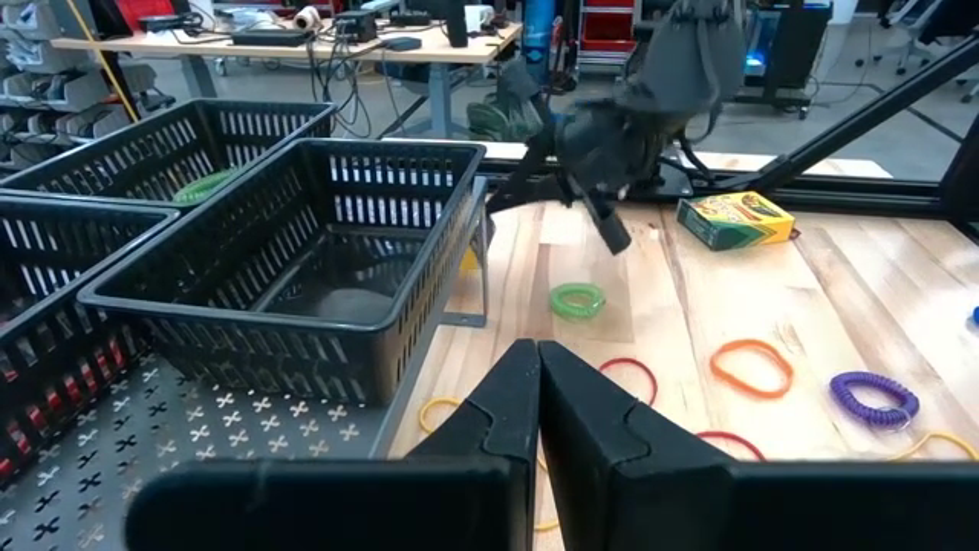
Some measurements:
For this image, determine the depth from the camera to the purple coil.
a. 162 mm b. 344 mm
b. 344 mm
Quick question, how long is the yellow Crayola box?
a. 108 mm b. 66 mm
a. 108 mm
